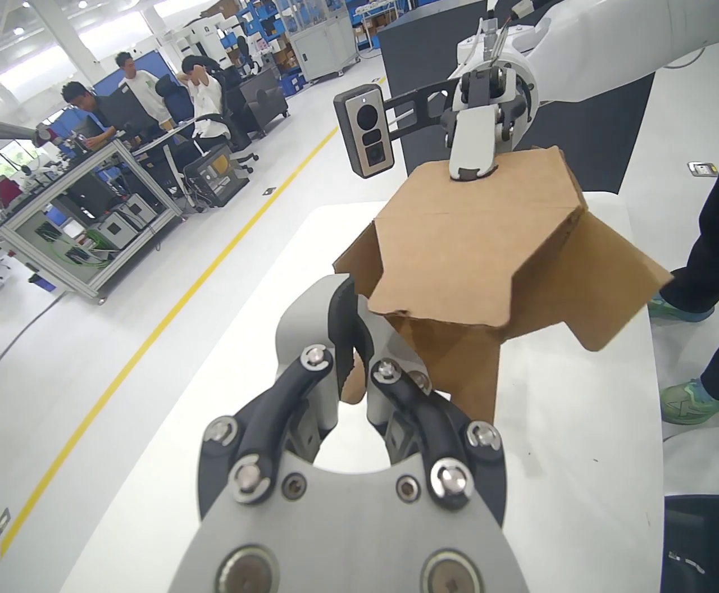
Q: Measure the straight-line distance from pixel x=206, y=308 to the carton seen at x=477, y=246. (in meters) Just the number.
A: 1.85
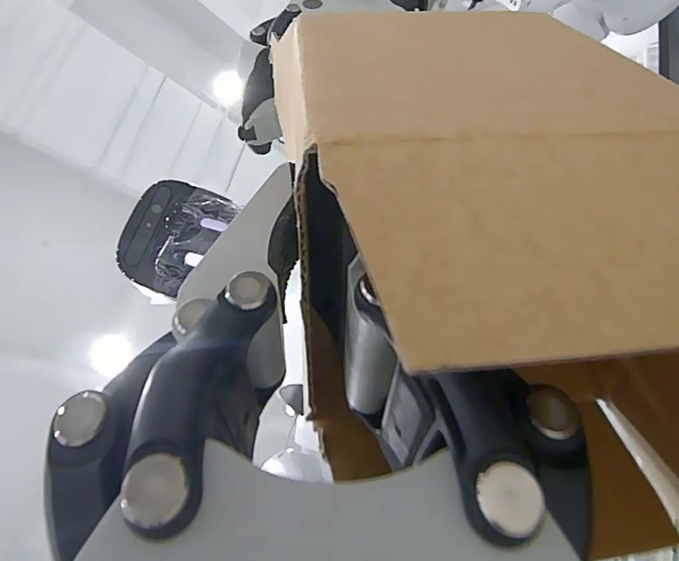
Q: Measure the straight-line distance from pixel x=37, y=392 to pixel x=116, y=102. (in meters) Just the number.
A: 2.62
